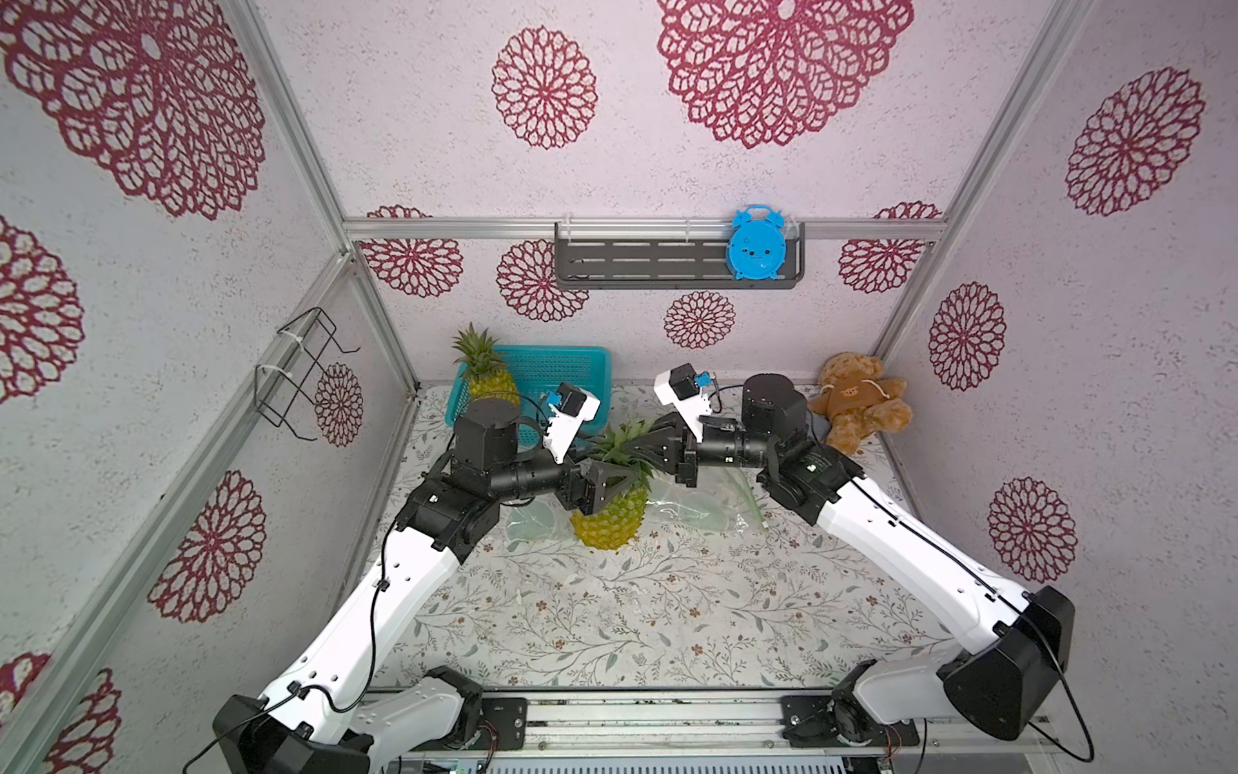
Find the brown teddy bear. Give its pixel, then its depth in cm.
(863, 403), 107.5 cm
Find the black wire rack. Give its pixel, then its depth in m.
(273, 387), 0.734 m
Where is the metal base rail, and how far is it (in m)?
(751, 724), 0.769 m
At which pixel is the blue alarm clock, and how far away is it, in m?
(757, 246), 0.902 m
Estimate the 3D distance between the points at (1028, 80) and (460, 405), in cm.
116.6
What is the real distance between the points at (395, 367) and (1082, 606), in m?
1.39
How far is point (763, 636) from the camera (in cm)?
84.4
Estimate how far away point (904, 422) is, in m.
0.97
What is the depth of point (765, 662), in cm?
81.8
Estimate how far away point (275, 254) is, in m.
0.79
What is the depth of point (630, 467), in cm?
62.4
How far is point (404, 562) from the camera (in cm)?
45.8
